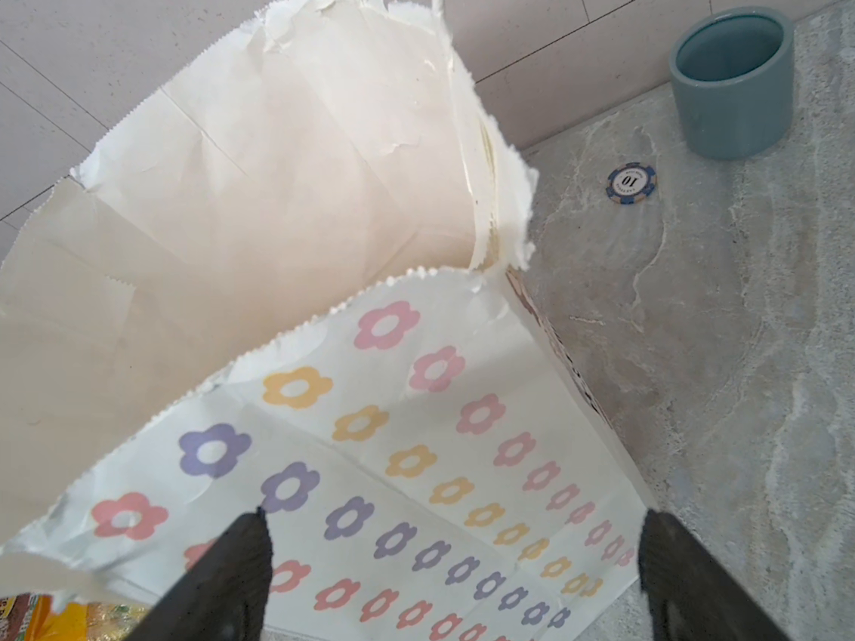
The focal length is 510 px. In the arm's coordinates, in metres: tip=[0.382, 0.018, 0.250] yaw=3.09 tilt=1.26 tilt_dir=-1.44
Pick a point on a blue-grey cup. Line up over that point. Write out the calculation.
Blue-grey cup: at (731, 127)
Going straight down, the gripper lands: below the picture
Offset right in the picture ≈ 0.127 m
Offset up in the picture ≈ 0.275 m
Picture right, in the arm's axes = (cos(yaw), sin(yaw)) = (cos(3.09), sin(3.09)) = (-0.999, 0.052)
Picture up, in the arm's axes = (-sin(yaw), cos(yaw)) = (-0.052, -0.999)
Move = offset right × picture right + offset up × picture up = 0.127 × (-0.999, 0.052) + 0.275 × (-0.052, -0.999) = (-0.141, -0.268) m
New position = tip + move = (0.382, 0.018) + (-0.141, -0.268) = (0.241, -0.250) m
Length of the move = √((-0.141)² + (-0.268)²) = 0.303 m
Lined up already (within 0.02 m)? 0.303 ≥ 0.02, so no
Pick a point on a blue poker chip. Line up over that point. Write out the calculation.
Blue poker chip: at (636, 177)
Going straight down, the gripper lands: below the picture
Offset right in the picture ≈ 0.059 m
Offset up in the picture ≈ 0.297 m
Picture right, in the arm's axes = (cos(yaw), sin(yaw)) = (cos(3.09), sin(3.09)) = (-0.999, 0.052)
Picture up, in the arm's axes = (-sin(yaw), cos(yaw)) = (-0.052, -0.999)
Move = offset right × picture right + offset up × picture up = 0.059 × (-0.999, 0.052) + 0.297 × (-0.052, -0.999) = (-0.074, -0.294) m
New position = tip + move = (0.382, 0.018) + (-0.074, -0.294) = (0.308, -0.276) m
Length of the move = √((-0.074)² + (-0.294)²) = 0.303 m
Lined up already (within 0.02 m)? 0.303 ≥ 0.02, so no
